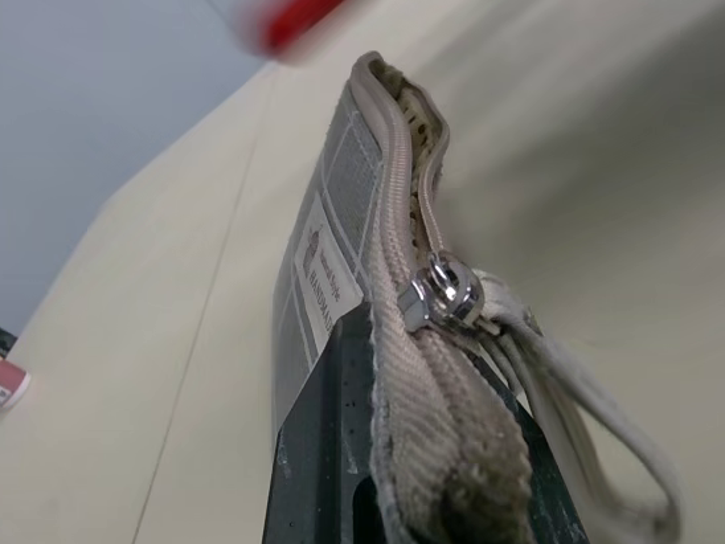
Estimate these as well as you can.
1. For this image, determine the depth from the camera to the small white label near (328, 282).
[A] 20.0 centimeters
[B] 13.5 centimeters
B
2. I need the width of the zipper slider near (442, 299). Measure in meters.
0.011 meters.
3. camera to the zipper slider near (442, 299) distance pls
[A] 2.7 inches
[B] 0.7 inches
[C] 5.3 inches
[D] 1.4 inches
A
